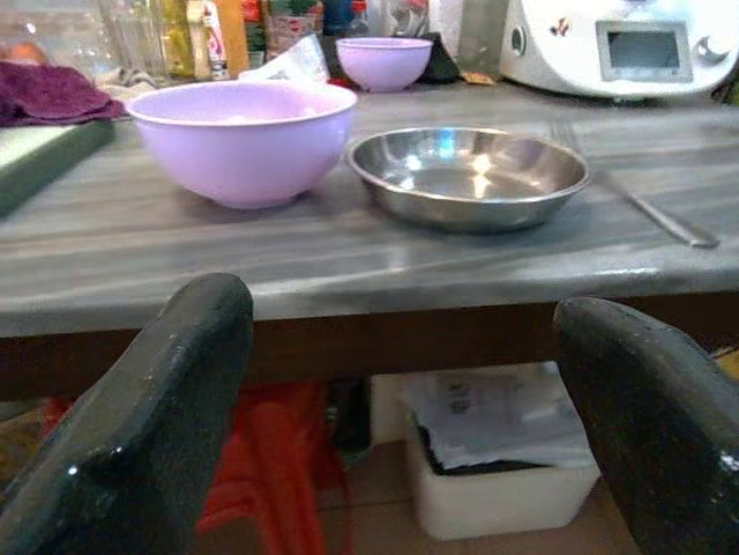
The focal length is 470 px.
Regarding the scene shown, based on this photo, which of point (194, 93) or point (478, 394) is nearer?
point (194, 93)

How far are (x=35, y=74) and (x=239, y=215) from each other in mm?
314

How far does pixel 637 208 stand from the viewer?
31.7cm

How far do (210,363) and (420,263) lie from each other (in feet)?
0.616

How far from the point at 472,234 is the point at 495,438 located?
1.765 feet

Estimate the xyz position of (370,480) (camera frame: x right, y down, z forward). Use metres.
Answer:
(-0.009, 0.414, 0.944)

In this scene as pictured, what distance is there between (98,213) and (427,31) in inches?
24.84

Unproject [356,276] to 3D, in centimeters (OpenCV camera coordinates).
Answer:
(-0.9, 0.1, 24.2)

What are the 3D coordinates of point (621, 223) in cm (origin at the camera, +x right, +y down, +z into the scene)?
(15.8, -3.3, 29.8)

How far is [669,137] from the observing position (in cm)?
48.2

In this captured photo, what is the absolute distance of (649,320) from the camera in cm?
8.1

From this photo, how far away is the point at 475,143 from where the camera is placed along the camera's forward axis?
0.359 meters

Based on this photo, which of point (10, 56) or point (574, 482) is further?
point (574, 482)

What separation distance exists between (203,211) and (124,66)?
483mm

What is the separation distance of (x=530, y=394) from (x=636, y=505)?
2.486 ft

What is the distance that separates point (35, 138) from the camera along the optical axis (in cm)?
37.8

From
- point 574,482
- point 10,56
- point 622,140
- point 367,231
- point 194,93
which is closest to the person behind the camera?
point 367,231

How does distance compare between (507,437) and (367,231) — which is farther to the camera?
(507,437)

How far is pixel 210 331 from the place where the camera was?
0.245ft

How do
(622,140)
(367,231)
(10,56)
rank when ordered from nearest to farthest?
(367,231), (622,140), (10,56)

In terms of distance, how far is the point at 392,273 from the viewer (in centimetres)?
24.5

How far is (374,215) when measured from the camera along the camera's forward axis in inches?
11.91

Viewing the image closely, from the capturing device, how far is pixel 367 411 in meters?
0.954
